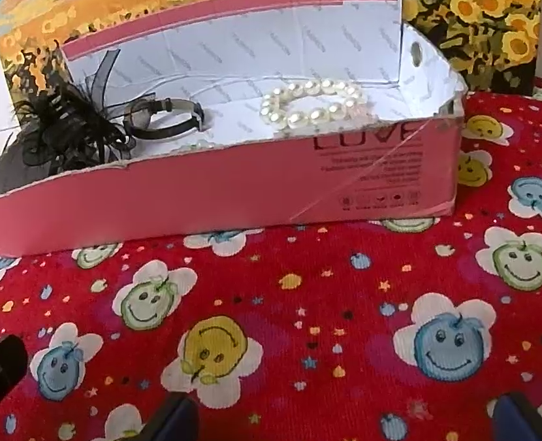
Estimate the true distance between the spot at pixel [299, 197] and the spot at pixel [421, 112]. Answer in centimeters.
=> 13.0 cm
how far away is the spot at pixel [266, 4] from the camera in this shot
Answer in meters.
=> 0.260 m
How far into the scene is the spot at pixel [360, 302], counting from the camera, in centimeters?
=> 14.7 cm
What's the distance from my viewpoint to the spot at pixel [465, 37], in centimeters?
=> 26.5 cm
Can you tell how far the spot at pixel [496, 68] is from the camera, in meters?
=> 0.273 m
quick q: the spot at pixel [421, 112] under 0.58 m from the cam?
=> Yes
